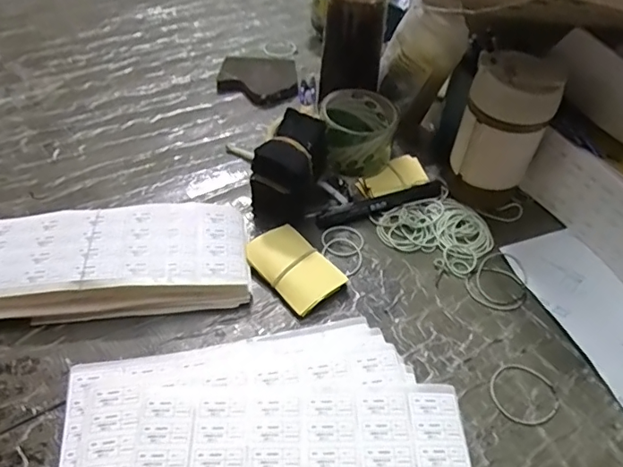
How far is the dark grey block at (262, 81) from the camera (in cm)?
73.1
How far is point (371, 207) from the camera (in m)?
0.56
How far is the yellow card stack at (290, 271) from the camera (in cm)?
51.1
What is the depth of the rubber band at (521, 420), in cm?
44.2
